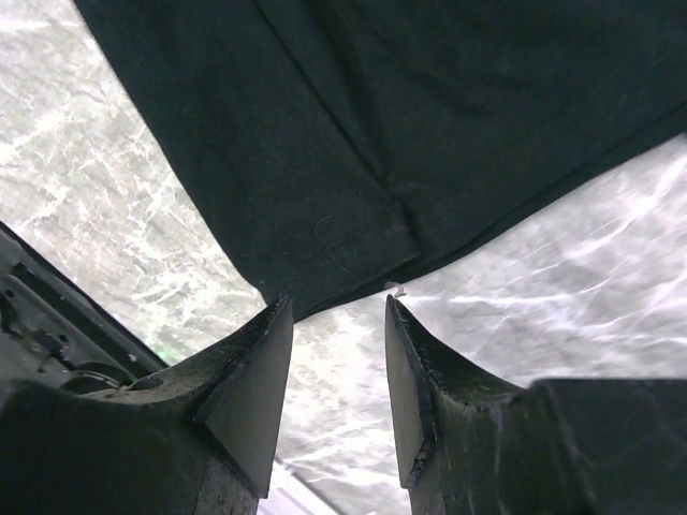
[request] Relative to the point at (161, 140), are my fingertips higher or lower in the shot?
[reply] Lower.
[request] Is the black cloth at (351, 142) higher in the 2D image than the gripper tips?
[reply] Yes.
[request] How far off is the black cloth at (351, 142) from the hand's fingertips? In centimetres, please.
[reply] 7.2 centimetres.
